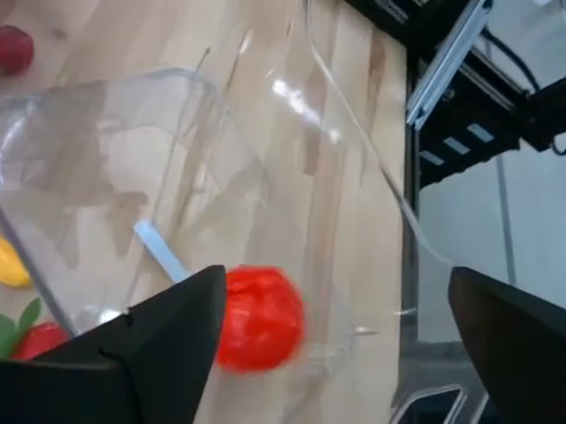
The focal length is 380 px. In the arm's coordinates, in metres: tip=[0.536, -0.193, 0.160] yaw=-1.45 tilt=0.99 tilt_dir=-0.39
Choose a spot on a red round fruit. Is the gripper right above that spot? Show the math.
Red round fruit: pixel (258, 318)
Where the gripper would land: (176, 341)
Gap right in the image ≈ 0.020 m
Gap up in the image ≈ 0.006 m
Image right, in the arm's axes = (cos(yaw), sin(yaw)) = (cos(-1.45), sin(-1.45)) = (0.121, -0.993)
Image up, in the arm's axes = (-sin(yaw), cos(yaw)) = (0.993, 0.121)
Move = gap right · image right + gap up · image up = 0.020 · (0.121, -0.993) + 0.006 · (0.993, 0.121) = (0.008, -0.019) m
Target = tip + move = (0.536, -0.193) + (0.008, -0.019) = (0.544, -0.212) m
Length of the move = √(0.008² + (-0.019)²) = 0.021 m
Lined up (within 0.02 m)? 0.021 ≥ 0.02, so no
